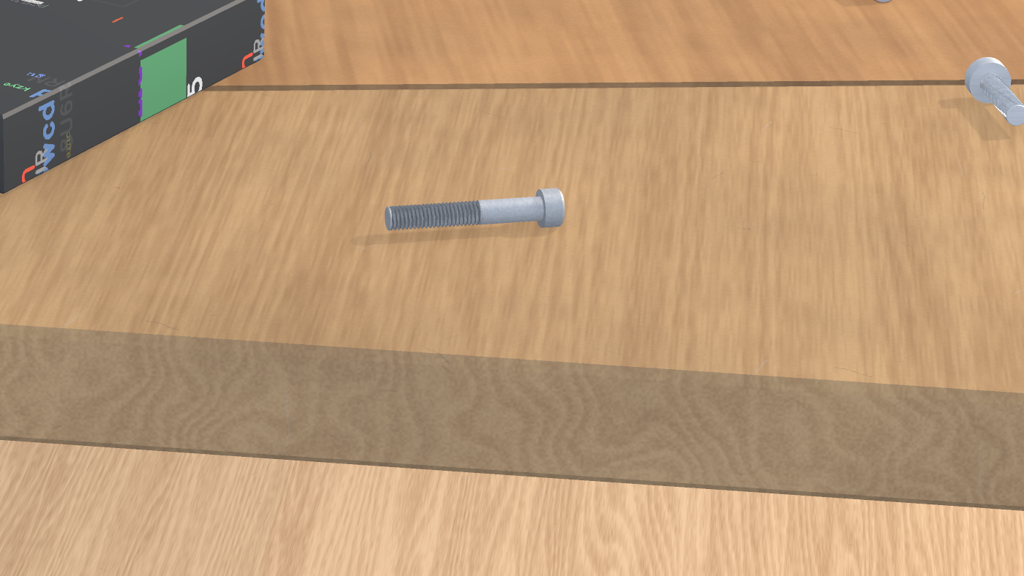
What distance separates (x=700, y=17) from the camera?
101.3 cm

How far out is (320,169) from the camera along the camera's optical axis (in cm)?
89.7

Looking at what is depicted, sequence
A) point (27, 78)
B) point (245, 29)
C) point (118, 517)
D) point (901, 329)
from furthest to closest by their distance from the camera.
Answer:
point (118, 517) → point (245, 29) → point (27, 78) → point (901, 329)

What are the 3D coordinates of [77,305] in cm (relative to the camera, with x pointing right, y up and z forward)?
(-9.8, -0.4, 81.4)

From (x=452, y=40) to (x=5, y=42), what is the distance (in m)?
0.14

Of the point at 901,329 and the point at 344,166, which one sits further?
the point at 344,166

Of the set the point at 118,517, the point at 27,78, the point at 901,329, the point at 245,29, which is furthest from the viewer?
the point at 118,517

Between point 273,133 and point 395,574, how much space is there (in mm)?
1629

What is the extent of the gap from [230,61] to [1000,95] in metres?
0.20

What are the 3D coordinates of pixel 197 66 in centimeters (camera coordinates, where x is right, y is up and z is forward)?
(-8.1, 5.7, 93.5)

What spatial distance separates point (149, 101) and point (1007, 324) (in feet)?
0.76

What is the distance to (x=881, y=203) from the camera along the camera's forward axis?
2.926ft

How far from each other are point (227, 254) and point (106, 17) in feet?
0.37

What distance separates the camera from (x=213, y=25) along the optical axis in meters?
0.94

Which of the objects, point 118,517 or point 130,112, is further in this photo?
point 118,517

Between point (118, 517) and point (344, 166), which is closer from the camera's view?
point (344, 166)

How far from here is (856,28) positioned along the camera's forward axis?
1.01 metres

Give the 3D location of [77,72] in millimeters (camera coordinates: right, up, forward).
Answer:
(-107, 53, 891)

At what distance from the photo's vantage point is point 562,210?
0.86m

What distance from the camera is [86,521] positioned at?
258.5 cm

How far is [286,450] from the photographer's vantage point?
80.7cm

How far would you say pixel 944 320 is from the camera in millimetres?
826

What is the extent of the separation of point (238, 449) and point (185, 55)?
15.6 cm
